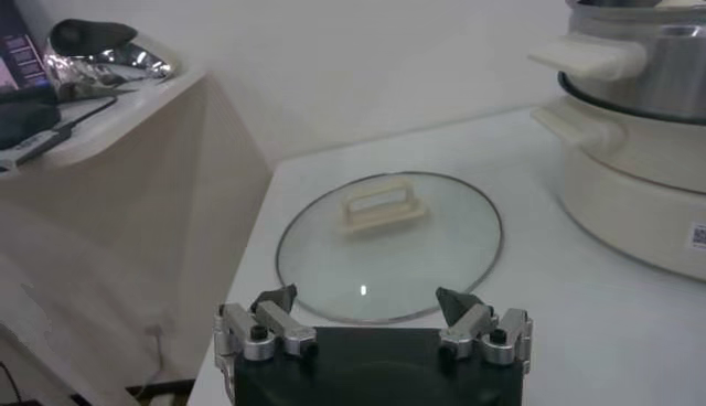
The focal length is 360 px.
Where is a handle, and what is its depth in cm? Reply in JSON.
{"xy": [589, 56], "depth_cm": 26.9}
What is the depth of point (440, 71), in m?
0.641
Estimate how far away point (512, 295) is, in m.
0.346
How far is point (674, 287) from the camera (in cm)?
31.4
